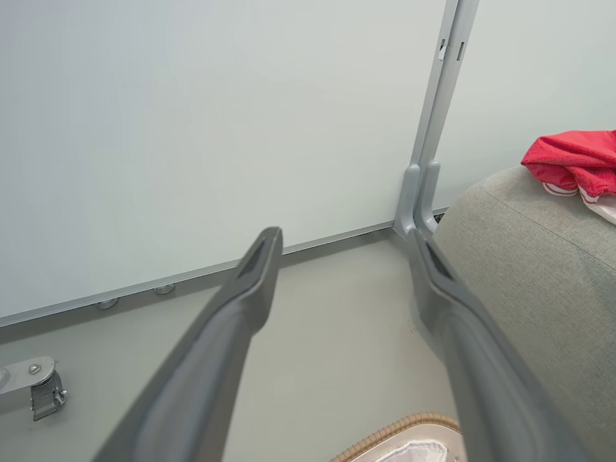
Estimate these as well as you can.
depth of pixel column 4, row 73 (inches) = 16.3
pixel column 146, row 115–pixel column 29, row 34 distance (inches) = 6.1
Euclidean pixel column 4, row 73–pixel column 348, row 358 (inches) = 25.3
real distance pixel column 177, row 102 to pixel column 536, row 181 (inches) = 21.8
